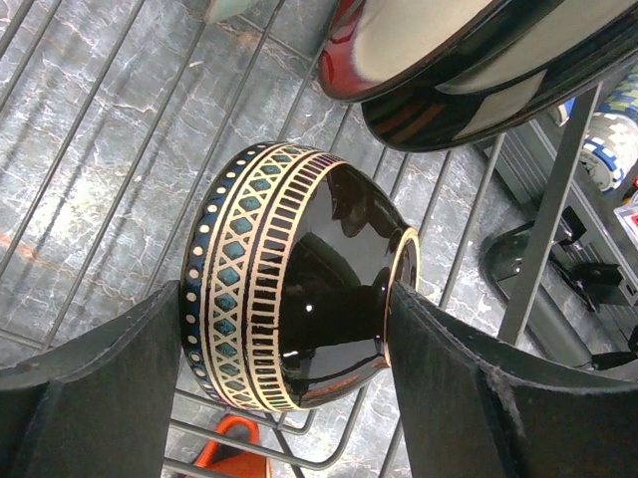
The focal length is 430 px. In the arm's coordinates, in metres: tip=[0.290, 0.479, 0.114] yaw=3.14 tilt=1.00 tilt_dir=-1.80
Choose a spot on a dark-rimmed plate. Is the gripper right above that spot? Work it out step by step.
Dark-rimmed plate: pixel (424, 119)
Going straight down, the gripper lands at: (286, 288)
Offset right in the picture ≈ 0.060 m
Offset up in the picture ≈ 0.068 m
Picture right, in the arm's axes = (cos(yaw), sin(yaw)) = (cos(3.14), sin(3.14)) = (-1.000, 0.002)
Picture up, in the arm's axes = (-sin(yaw), cos(yaw)) = (-0.002, -1.000)
Move = offset right * picture right + offset up * picture up = 0.060 * (-1.000, 0.002) + 0.068 * (-0.002, -1.000) = (-0.060, -0.068) m
Goal = tip + move = (0.290, 0.479) + (-0.060, -0.068) = (0.230, 0.411) m
Length of the move = sqrt((-0.060)^2 + (-0.068)^2) = 0.091 m
Lined up (within 0.02 m)? 0.091 >= 0.02, so no
